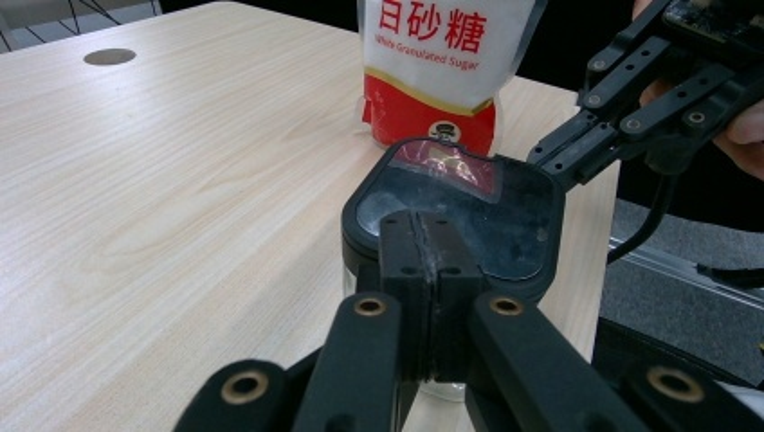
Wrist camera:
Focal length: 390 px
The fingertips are 97 mm off the table.
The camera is 178 mm above the table.
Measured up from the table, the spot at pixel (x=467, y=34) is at 107 mm.
